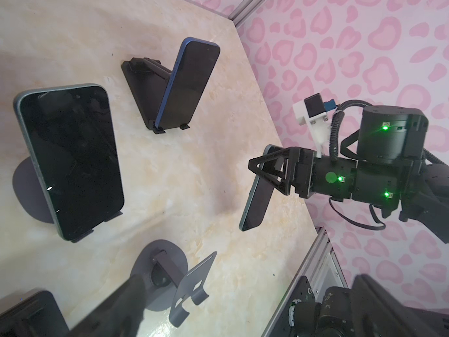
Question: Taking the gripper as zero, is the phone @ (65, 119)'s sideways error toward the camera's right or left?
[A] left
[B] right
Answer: [A] left

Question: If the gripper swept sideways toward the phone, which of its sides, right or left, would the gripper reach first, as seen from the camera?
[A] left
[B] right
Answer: [B] right

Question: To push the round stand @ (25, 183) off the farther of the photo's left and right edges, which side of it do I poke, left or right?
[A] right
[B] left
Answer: [B] left

